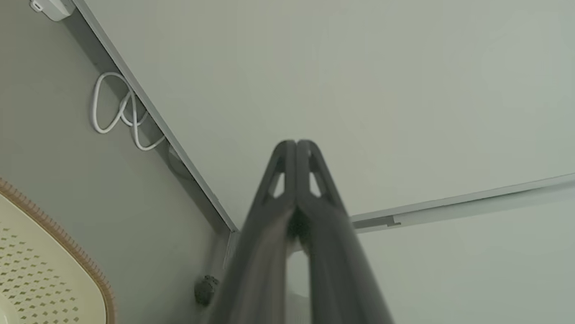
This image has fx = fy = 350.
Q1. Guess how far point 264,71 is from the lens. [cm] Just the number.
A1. 68.3

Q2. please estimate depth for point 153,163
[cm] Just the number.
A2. 84.9

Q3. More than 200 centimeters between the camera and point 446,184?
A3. no

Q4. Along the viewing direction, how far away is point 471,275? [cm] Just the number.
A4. 101.2

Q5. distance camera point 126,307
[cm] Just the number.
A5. 70.3

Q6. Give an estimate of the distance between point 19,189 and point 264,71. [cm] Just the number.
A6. 44.2

